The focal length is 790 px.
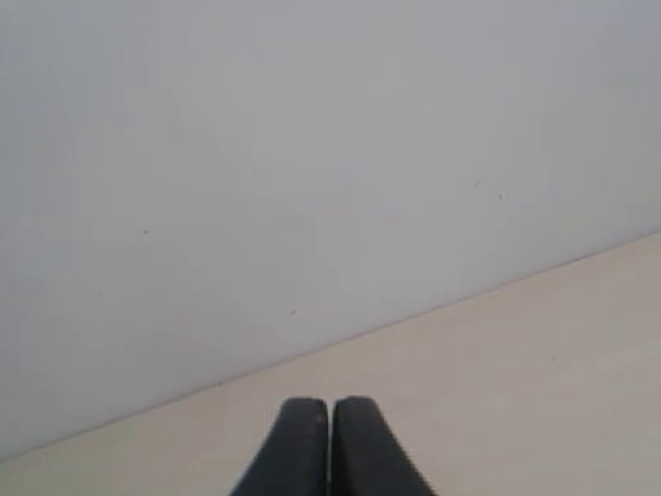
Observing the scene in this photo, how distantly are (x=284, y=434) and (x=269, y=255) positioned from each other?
56.8 centimetres

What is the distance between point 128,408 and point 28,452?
104 millimetres

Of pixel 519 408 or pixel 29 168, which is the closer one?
pixel 519 408

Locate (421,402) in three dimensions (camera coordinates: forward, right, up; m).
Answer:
(0.571, 0.066, -0.111)

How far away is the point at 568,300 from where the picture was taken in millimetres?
625

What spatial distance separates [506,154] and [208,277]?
0.884 ft

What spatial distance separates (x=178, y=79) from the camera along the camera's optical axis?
60.9 centimetres

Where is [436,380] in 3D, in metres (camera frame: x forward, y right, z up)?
(0.590, 0.079, -0.098)

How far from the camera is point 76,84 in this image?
0.609 m

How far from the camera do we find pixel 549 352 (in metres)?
0.568

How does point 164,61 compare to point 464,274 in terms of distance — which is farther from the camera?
point 464,274

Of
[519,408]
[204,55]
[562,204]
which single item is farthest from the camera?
[562,204]

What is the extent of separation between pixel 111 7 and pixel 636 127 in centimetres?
41.9

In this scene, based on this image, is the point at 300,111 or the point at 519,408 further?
the point at 300,111

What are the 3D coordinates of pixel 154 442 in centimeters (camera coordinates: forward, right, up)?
(66.4, -14.7, -16.3)

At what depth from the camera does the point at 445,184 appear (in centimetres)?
64.9

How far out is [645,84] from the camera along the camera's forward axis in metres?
0.621

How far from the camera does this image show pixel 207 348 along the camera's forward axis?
0.702 m

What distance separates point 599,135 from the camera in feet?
2.085

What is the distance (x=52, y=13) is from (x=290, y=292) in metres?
0.290

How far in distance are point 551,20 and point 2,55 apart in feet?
1.369

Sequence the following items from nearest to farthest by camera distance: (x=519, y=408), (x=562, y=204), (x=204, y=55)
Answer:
(x=519, y=408), (x=204, y=55), (x=562, y=204)

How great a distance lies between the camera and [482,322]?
0.643m
